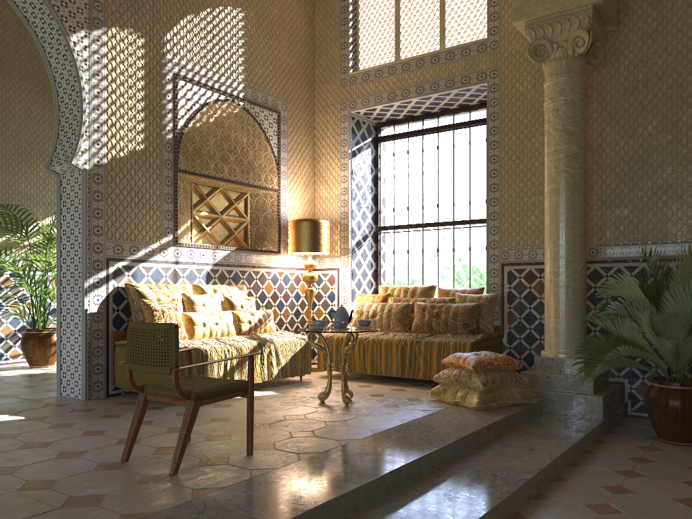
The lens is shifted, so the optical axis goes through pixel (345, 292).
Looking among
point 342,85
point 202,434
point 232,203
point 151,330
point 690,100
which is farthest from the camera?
point 342,85

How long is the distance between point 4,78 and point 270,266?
22.2 feet

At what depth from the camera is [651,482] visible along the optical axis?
18.8 ft

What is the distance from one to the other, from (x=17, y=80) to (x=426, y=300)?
949 cm

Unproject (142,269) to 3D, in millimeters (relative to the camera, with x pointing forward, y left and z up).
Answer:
(8783, 2981, 347)

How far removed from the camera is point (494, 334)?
945 centimetres

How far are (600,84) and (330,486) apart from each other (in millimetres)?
7533

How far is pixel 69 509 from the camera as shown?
4.01m

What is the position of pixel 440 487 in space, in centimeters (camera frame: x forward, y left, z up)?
(504, -80, -164)

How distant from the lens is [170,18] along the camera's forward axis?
30.2ft

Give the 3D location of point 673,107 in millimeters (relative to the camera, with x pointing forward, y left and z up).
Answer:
(8447, -4622, 2614)

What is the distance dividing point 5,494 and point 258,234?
7.24 metres

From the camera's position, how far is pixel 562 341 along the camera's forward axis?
27.6 feet

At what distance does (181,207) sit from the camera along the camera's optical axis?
9461mm

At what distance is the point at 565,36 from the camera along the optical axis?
8356mm

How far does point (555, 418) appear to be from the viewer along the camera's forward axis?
780 centimetres

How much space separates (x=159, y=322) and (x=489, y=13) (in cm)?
732

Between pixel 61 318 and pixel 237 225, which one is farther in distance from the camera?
pixel 237 225

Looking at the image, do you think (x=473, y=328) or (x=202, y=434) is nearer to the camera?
(x=202, y=434)

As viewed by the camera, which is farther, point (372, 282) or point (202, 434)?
point (372, 282)

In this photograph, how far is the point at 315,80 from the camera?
12128mm

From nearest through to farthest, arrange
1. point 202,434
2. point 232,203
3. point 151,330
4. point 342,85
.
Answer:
point 151,330 < point 202,434 < point 232,203 < point 342,85

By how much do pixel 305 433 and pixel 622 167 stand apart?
20.3 feet
